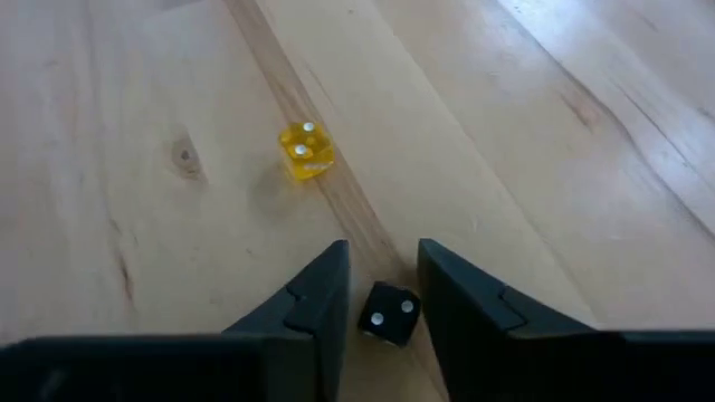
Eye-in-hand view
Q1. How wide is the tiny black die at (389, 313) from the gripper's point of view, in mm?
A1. 14 millimetres or so.

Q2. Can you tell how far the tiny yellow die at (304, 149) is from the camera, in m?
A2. 0.113 metres or so.

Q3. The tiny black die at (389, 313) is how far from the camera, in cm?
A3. The camera is 9.6 centimetres from the tiny black die at (389, 313).

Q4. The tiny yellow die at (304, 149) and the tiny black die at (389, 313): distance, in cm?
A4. roughly 5.5 centimetres

